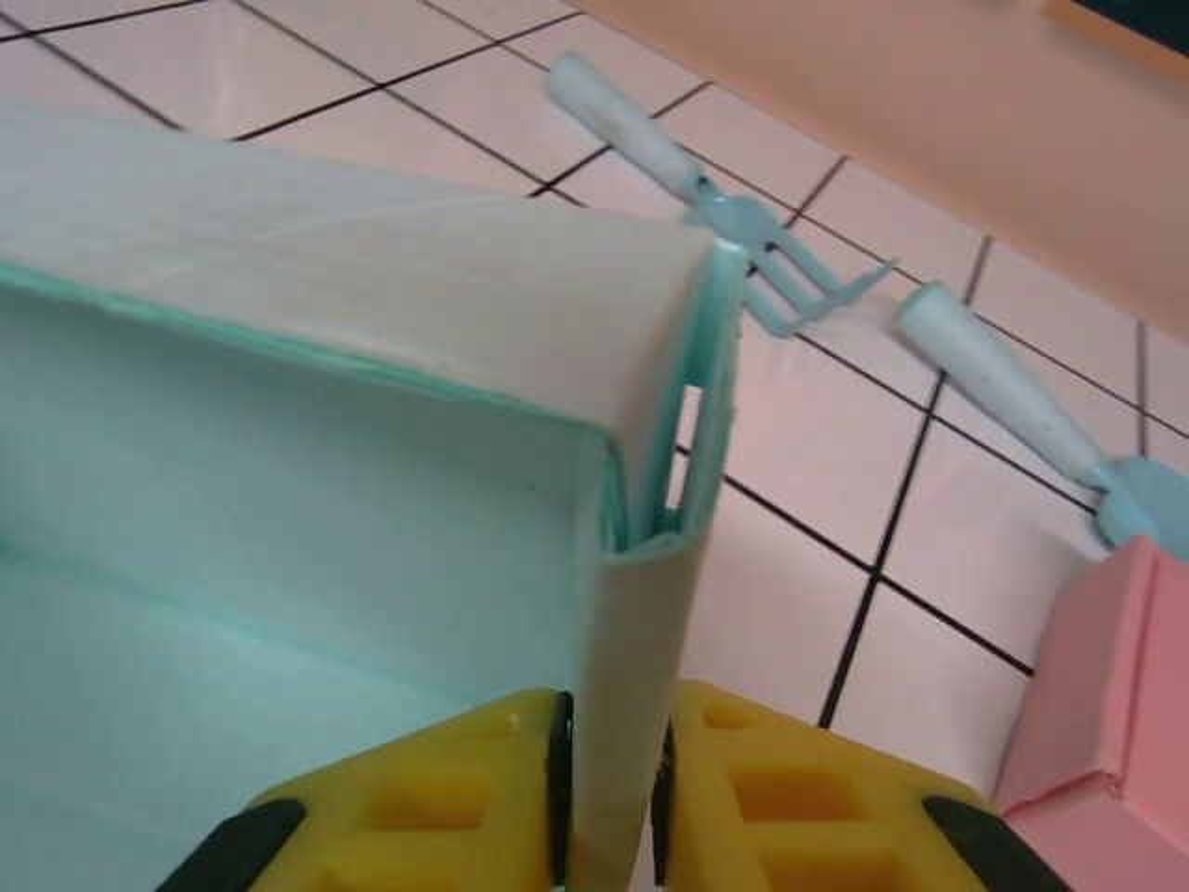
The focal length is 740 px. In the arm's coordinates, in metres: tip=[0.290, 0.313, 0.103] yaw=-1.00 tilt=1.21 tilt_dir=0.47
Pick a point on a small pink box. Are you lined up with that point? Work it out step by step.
Small pink box: pixel (1097, 770)
Where the gripper would land if lowered straight down: (496, 887)
Offset right in the picture ≈ 0.135 m
Offset up in the picture ≈ 0.023 m
Picture right, in the arm's axes = (cos(yaw), sin(yaw)) = (cos(-1.00), sin(-1.00)) = (0.540, -0.841)
Picture up, in the arm's axes = (-sin(yaw), cos(yaw)) = (0.841, 0.540)
Move = offset right * picture right + offset up * picture up = 0.135 * (0.540, -0.841) + 0.023 * (0.841, 0.540) = (0.092, -0.101) m
New position = tip + move = (0.290, 0.313) + (0.092, -0.101) = (0.382, 0.212) m
Distance to move = sqrt(0.092^2 + (-0.101)^2) = 0.137 m
Lined up (within 0.02 m)? 0.137 >= 0.02, so no
